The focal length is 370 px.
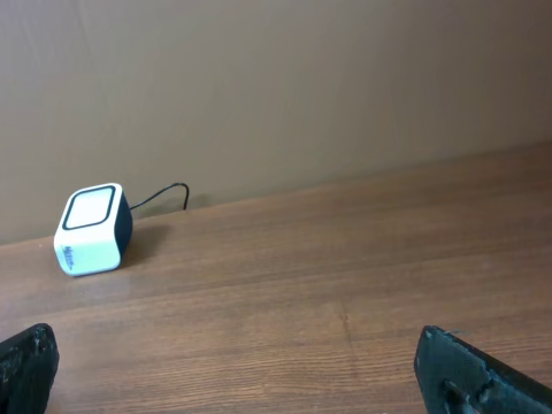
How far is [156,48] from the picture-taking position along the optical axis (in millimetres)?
540

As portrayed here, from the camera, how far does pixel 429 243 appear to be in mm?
439

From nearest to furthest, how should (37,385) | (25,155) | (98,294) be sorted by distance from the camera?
(37,385) < (98,294) < (25,155)

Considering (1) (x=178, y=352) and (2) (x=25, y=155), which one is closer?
(1) (x=178, y=352)

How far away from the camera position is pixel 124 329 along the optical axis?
0.39m

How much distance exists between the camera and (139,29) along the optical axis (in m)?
0.53

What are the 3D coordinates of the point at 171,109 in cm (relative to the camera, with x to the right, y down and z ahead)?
(-16.7, -15.5, 58.2)

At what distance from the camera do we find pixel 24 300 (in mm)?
465

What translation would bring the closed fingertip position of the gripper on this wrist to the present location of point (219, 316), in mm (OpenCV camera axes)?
(-49, 79, 288)

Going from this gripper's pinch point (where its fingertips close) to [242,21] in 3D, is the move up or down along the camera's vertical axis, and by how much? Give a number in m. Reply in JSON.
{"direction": "up", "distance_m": 0.303}

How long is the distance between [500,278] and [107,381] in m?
0.38

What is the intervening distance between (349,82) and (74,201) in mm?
455

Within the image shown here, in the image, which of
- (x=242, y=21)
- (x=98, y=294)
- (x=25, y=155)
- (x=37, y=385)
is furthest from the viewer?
(x=25, y=155)

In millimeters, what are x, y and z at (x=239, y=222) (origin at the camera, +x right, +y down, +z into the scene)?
(-56, 24, 563)

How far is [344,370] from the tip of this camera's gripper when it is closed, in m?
0.24

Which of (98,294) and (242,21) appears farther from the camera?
(242,21)

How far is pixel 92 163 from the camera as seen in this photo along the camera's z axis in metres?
0.61

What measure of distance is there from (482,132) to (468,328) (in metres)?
0.41

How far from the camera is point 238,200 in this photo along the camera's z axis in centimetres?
65.8

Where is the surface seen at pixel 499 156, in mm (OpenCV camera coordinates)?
(346, -78, 618)

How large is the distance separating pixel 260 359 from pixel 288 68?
1.379 feet

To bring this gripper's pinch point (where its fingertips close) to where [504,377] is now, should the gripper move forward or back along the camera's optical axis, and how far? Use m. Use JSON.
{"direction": "back", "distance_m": 0.023}

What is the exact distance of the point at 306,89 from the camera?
0.58 m

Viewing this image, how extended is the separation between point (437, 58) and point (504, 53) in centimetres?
9.5

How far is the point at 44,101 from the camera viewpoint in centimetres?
56.1

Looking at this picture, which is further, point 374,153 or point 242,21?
point 374,153

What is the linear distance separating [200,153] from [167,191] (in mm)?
94
